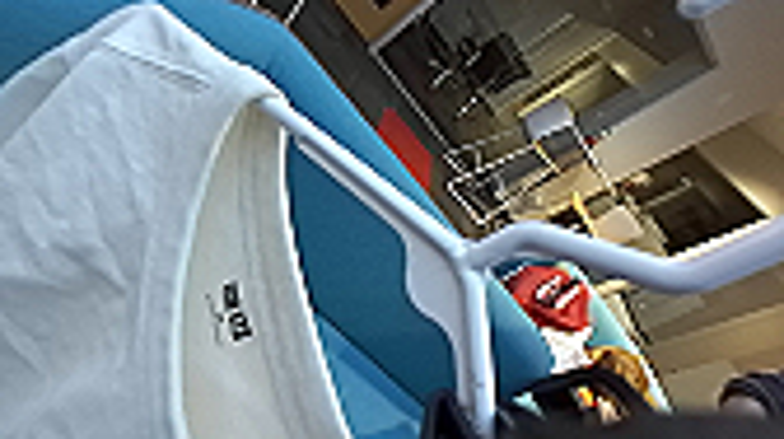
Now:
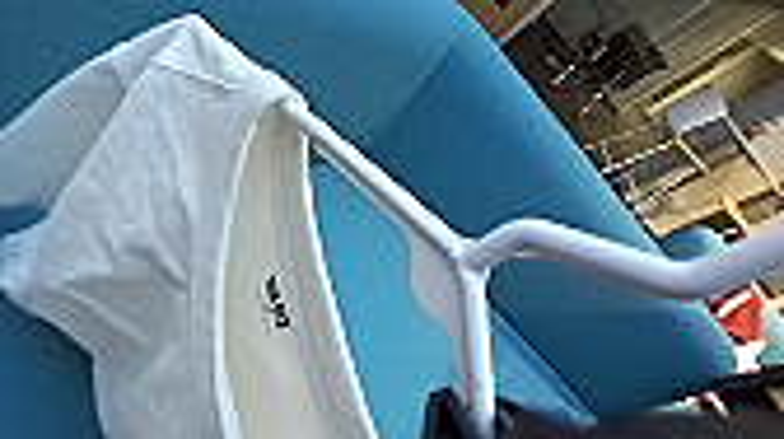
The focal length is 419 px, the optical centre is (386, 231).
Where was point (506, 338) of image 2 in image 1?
[348, 359]
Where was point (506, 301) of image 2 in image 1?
[348, 321]
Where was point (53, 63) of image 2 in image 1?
out of view
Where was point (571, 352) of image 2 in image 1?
[412, 366]
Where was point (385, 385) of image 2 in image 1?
out of view
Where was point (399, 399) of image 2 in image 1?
out of view
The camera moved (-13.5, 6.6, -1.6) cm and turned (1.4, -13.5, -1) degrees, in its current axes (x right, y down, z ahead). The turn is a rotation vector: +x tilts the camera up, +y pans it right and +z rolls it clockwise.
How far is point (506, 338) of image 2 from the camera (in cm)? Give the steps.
Same point in image 1: (348, 359)
Lens distortion: small
With the camera's turn undone = (348, 359) rotated by (-1.4, 13.5, 1) degrees = (445, 371)
Shift in x = 445 - 506 = -61 px
Pixels from centre = 445 - 386 = 59 px
Depth = (focal length × move right - pixels from centre × move ahead) / shift = (419 × (-13.5) - 59 × (-1.6)) / (-61) = (-5656.5 - (-94.4)) / (-61) = -5562.1 / (-61) = 91.2 cm
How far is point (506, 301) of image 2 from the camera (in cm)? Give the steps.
Same point in image 1: (348, 321)
Lens distortion: small
With the camera's turn undone = (348, 321) rotated by (-1.4, 13.5, 1) degrees = (446, 333)
Shift in x = 446 - 506 = -60 px
Pixels from centre = 446 - 386 = 60 px
Depth = (focal length × move right - pixels from centre × move ahead) / shift = (419 × (-13.5) - 60 × (-1.6)) / (-60) = (-5656.5 - (-96)) / (-60) = -5560.5 / (-60) = 92.7 cm
